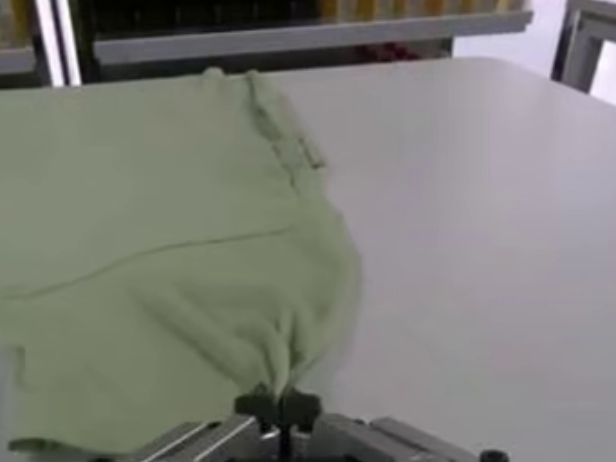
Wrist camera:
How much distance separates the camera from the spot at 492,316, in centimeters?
28.6 cm.
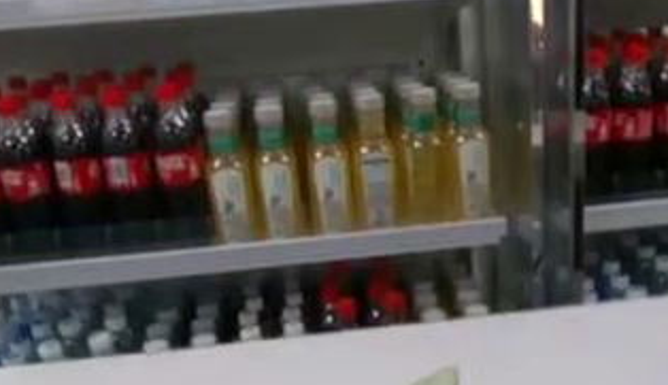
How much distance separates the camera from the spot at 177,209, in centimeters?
103.9 cm.
